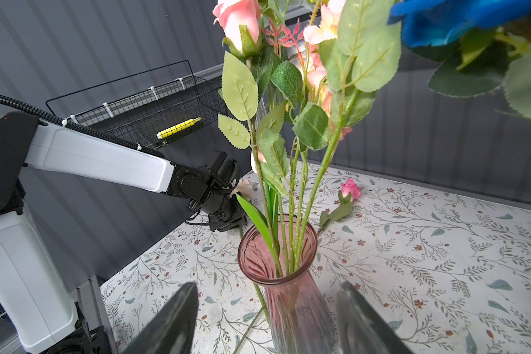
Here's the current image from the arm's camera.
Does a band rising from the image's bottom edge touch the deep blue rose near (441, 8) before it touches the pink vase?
no
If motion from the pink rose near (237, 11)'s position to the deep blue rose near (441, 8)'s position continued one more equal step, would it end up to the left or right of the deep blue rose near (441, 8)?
right
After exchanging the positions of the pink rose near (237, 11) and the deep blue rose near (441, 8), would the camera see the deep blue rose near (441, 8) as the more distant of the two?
yes
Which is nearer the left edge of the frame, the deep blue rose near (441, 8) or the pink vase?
the pink vase
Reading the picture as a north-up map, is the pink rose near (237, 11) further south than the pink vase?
no
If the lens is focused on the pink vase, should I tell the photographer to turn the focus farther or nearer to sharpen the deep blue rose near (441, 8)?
nearer
